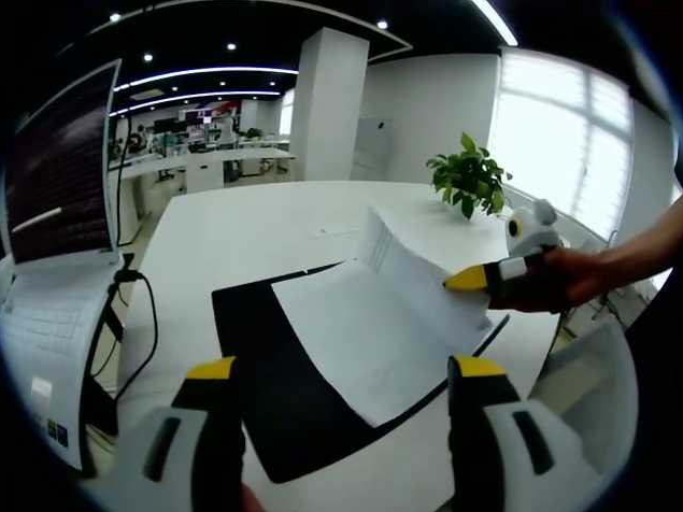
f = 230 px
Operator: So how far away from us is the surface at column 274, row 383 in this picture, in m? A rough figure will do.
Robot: 0.23 metres
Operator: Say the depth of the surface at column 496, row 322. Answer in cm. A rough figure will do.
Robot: 34 centimetres
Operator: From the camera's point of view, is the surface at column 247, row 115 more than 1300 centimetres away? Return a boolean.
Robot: false
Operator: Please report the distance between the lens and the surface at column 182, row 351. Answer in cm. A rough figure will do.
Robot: 24 centimetres
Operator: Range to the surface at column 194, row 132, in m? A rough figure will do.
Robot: 3.54 metres
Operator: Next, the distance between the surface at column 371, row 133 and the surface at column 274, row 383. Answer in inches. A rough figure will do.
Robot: 145 inches
